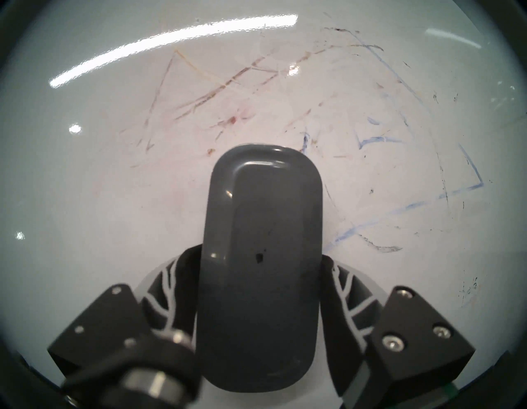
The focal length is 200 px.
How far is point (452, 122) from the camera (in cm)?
15.9
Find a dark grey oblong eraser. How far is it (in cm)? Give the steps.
Position in the image: (262, 240)
Edges: (200, 265), (318, 272)
Span in the image = sqrt((318 - 200)^2 + (272 - 265)^2) = 118 px
Real span ≈ 5.7 cm
Distance = focal length * real span / span in the image = 200 * 5.7 / 118 = 9.7 cm
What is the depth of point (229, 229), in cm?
9.1
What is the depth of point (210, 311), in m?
0.08
